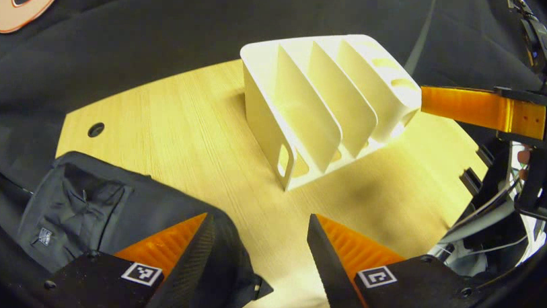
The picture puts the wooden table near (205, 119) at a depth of 0.473 m.
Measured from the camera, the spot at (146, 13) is 0.328 m away.
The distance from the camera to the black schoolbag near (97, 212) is 0.257 m.
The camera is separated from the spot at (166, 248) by 0.094 m.
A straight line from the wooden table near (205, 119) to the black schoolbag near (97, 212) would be 0.328 m long.
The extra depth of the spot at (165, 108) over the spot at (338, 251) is 0.383 m.
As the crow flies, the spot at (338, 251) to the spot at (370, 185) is 0.348 m.
